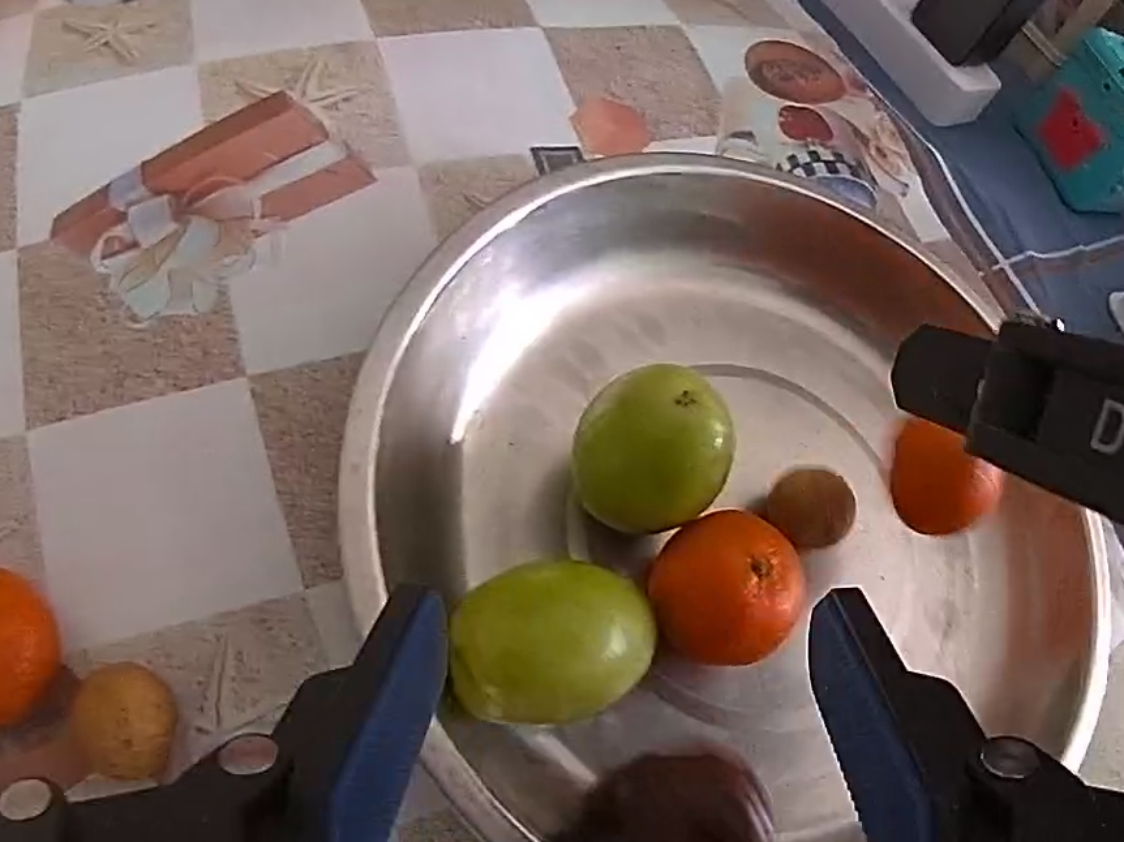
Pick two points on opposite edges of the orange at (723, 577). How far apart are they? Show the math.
Physical size ≈ 3.7 cm
Edge pixels: (703, 516), (751, 662)
Size in pixels = √((751 − 703)² + (662 − 516)²) = 154 px
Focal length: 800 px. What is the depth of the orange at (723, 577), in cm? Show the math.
Distance from the camera = focal length × physical size ÷ size in pixels = 800 × 3.7 ÷ 154 = 19.2 cm
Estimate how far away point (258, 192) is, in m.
0.22
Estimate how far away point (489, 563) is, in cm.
19.1
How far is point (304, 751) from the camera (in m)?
0.08
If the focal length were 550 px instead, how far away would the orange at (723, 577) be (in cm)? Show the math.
Distance from the camera = focal length × physical size ÷ size in pixels = 550 × 3.7 ÷ 154 = 13.2 cm
